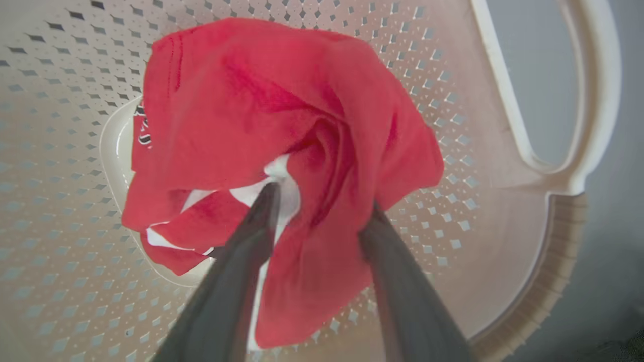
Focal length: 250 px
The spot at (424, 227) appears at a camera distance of 0.19 meters.
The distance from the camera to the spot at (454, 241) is 0.16 meters.
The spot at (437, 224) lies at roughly 0.18 meters from the camera.
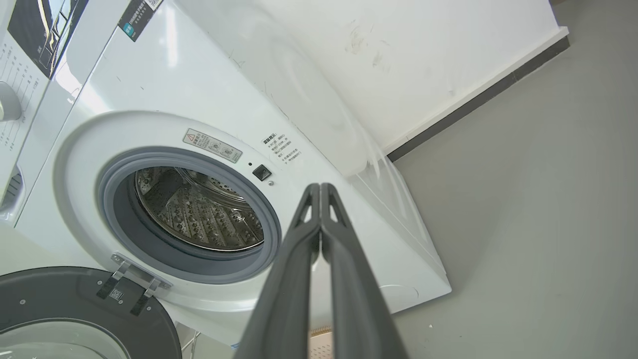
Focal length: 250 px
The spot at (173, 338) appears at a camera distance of 0.53 meters.
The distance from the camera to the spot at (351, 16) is 0.76 meters.
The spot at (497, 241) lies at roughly 0.54 meters from the camera.
